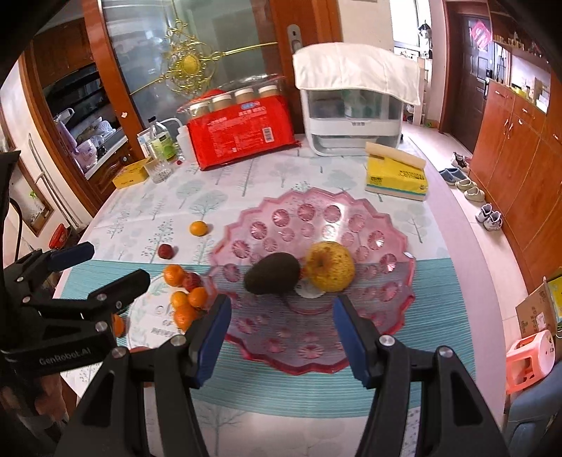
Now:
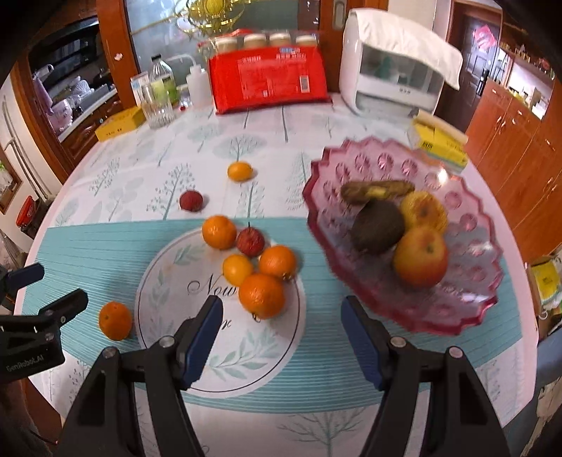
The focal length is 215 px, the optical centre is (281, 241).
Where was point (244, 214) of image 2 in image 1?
[196, 262]
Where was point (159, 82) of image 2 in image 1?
[157, 140]
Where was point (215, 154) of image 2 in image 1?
[190, 211]
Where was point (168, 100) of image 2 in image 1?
[164, 157]
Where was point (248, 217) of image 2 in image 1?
[198, 264]
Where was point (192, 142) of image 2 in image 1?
[178, 198]
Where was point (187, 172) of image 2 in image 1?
[169, 226]
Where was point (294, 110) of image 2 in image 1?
[261, 160]
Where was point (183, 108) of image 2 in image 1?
[179, 162]
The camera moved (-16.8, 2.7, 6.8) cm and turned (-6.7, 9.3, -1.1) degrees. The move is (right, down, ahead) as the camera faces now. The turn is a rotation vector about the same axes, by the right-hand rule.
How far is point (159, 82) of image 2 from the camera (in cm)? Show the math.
Same point in image 1: (157, 140)
Lens distortion: too large to triangulate
Estimated depth ~ 40.7 cm
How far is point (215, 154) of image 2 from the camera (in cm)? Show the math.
Same point in image 1: (190, 211)
Lens distortion: too large to triangulate
Estimated depth ~ 35.3 cm
